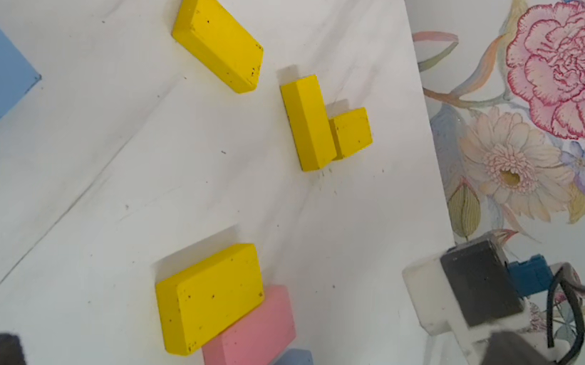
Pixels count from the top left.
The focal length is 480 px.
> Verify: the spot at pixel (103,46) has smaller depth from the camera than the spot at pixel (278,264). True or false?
True.
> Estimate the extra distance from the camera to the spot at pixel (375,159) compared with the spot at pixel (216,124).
175mm.
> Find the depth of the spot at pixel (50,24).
190mm.
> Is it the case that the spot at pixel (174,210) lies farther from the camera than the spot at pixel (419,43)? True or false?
False.
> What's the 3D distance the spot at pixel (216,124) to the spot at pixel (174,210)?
57mm.
